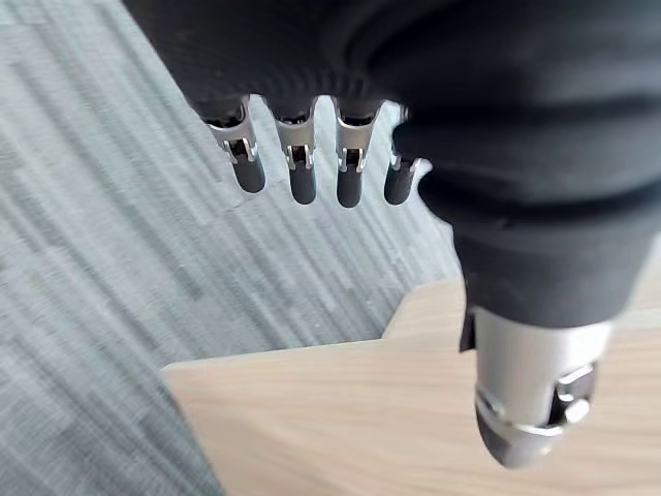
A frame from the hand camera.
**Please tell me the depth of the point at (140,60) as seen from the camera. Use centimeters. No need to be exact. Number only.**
74

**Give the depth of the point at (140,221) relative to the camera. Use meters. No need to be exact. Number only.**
0.64

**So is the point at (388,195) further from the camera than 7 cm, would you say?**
Yes.

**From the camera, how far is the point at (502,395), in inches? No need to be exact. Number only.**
3

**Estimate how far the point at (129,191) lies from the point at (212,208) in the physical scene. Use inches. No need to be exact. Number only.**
7

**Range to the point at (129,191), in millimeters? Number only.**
644

